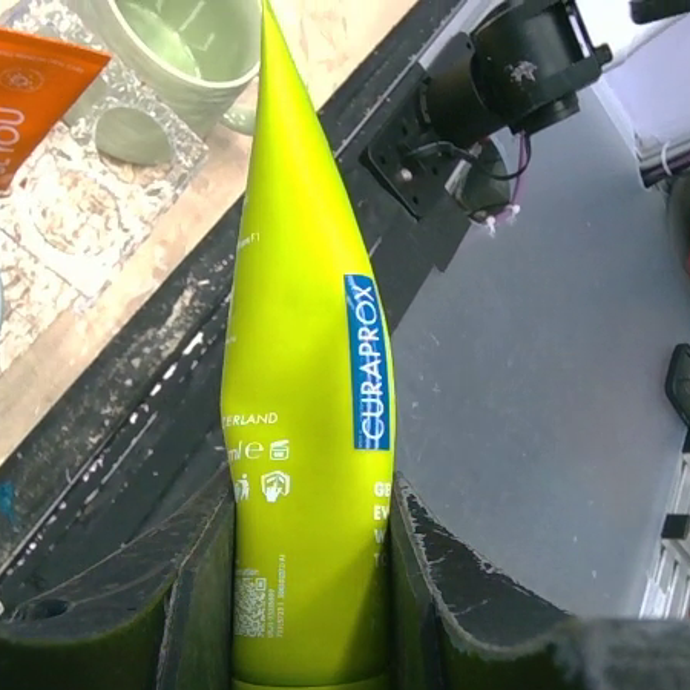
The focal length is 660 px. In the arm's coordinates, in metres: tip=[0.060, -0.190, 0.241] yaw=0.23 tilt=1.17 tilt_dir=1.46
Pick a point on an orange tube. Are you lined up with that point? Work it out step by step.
Orange tube: pixel (22, 75)
Spot straight below the gripper: (46, 497)
Error right in the picture ≈ -0.056 m
Error up in the picture ≈ 0.134 m
Picture right, in the arm's axes = (cos(yaw), sin(yaw)) = (cos(0.23), sin(0.23)) = (0.974, 0.228)
Picture up, in the arm's axes = (-sin(yaw), cos(yaw)) = (-0.228, 0.974)
Move = error right × picture right + error up × picture up = -0.056 × (0.974, 0.228) + 0.134 × (-0.228, 0.974) = (-0.085, 0.118) m
Goal = tip + move = (0.060, -0.190) + (-0.085, 0.118) = (-0.025, -0.072) m
Length of the move = √((-0.085)² + 0.118²) = 0.145 m
Lined up (within 0.02 m)? 0.145 ≥ 0.02, so no
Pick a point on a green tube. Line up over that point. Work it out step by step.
Green tube: pixel (305, 353)
Spot straight below the gripper: (46, 497)
Error right in the picture ≈ -0.023 m, ignoring height (the point only appears right of the landing spot because of the viewpoint)
Error up in the picture ≈ 0.020 m
Picture right, in the arm's axes = (cos(yaw), sin(yaw)) = (cos(0.23), sin(0.23)) = (0.974, 0.228)
Picture up, in the arm's axes = (-sin(yaw), cos(yaw)) = (-0.228, 0.974)
Move = error right × picture right + error up × picture up = -0.023 × (0.974, 0.228) + 0.020 × (-0.228, 0.974) = (-0.027, 0.014) m
Goal = tip + move = (0.060, -0.190) + (-0.027, 0.014) = (0.033, -0.176) m
Length of the move = √((-0.027)² + 0.014²) = 0.030 m
Lined up before moving (within 0.02 m)? 0.030 ≥ 0.02, so no
